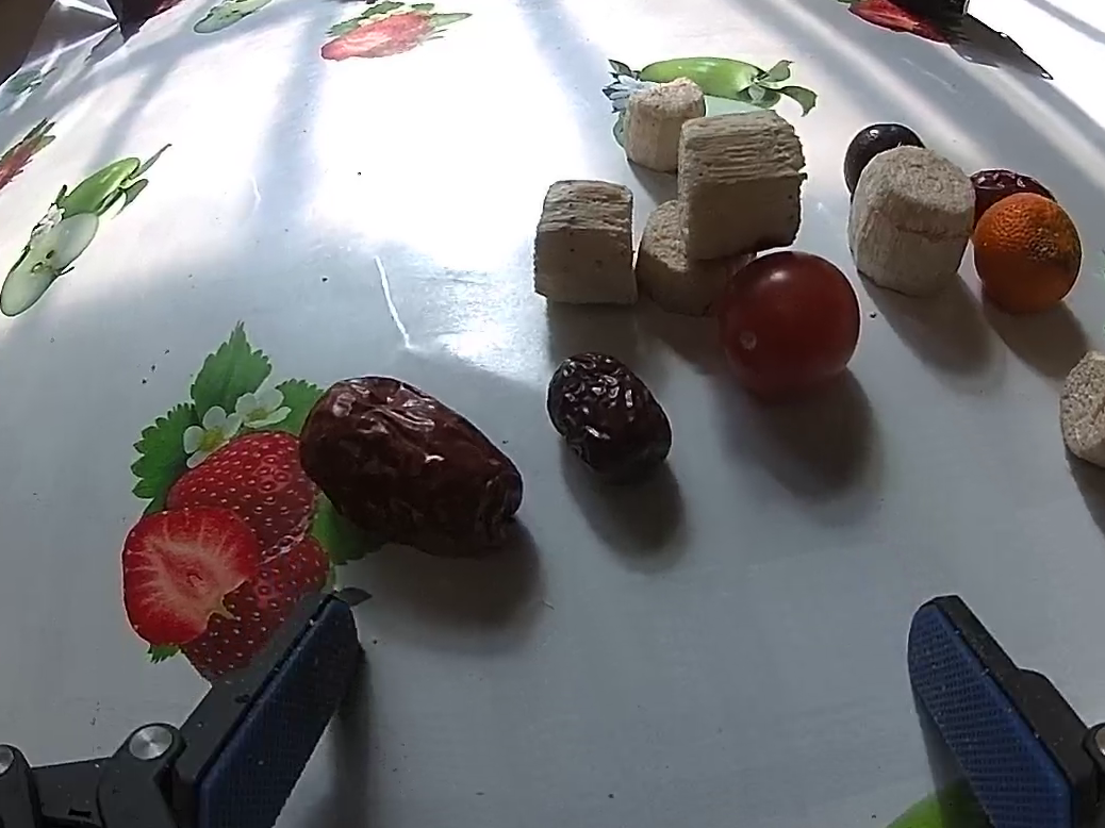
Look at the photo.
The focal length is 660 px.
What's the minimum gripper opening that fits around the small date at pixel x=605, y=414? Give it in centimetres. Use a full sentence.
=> The breadth of the small date at pixel x=605, y=414 is about 1.8 centimetres.
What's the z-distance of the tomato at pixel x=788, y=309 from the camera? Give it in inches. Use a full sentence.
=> From where the picture was taken, the tomato at pixel x=788, y=309 is about 4.8 inches away.
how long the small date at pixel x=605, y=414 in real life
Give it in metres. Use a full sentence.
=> The longest visible dimension of the small date at pixel x=605, y=414 is 0.027 metres.
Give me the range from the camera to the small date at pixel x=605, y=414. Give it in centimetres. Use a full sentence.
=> Along the camera's viewing axis, the small date at pixel x=605, y=414 is 11.9 centimetres out.
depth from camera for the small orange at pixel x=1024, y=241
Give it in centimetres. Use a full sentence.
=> The distance between the lens and the small orange at pixel x=1024, y=241 is 13.9 centimetres.
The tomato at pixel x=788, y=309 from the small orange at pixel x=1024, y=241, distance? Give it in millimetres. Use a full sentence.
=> A straight line from the tomato at pixel x=788, y=309 to the small orange at pixel x=1024, y=241 would be 74 millimetres long.
